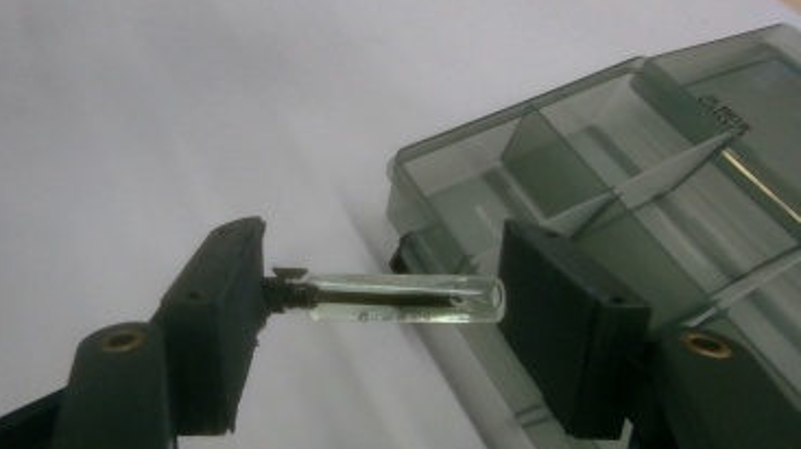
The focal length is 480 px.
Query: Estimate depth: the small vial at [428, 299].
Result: 88 mm
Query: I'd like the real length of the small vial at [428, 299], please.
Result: 42 mm
